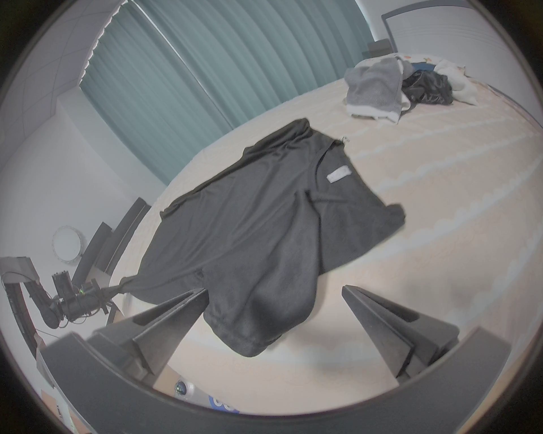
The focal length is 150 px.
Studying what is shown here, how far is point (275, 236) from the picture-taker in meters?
0.18

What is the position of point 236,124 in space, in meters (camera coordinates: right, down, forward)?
(-0.375, -0.985, 1.388)

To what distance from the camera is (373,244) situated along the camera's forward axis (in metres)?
0.11

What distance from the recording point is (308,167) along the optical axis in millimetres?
230

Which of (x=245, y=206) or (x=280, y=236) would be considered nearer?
(x=280, y=236)

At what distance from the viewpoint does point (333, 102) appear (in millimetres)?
423

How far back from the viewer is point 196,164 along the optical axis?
2.909 feet

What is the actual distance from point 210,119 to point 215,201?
156.0cm

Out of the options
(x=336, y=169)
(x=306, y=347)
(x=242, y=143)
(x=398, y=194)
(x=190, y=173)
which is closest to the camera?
(x=306, y=347)

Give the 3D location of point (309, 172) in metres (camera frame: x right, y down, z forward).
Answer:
(0.060, -0.069, 0.221)

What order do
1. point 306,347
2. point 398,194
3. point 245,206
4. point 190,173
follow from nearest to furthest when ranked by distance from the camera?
point 306,347
point 398,194
point 245,206
point 190,173

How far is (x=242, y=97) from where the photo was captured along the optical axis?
3.865ft

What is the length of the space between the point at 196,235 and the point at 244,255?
5.99 inches

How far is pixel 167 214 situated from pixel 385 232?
603mm

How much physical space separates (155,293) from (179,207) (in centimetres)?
30.2

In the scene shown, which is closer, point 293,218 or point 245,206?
point 293,218

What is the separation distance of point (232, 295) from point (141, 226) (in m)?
0.92

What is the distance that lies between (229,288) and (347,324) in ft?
0.43

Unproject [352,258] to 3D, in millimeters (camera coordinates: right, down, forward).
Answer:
(72, 37, 118)

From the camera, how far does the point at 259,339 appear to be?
10.8 cm

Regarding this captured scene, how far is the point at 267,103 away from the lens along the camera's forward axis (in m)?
1.20

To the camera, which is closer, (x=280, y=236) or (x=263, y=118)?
(x=280, y=236)

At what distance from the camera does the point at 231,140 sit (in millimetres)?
807
